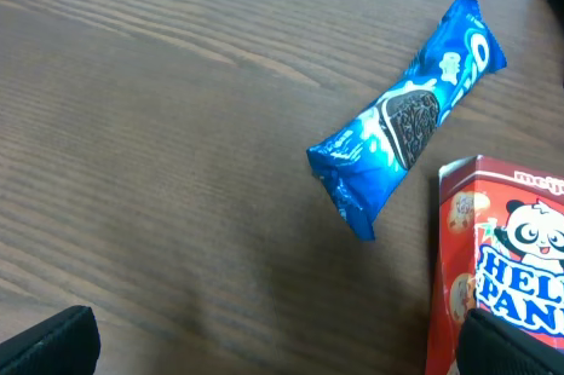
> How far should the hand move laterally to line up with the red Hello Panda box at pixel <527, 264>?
102 mm right
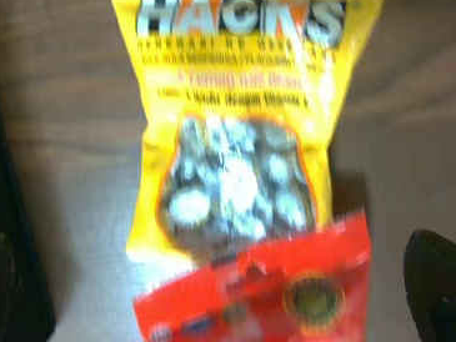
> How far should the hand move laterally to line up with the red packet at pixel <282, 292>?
36 mm right
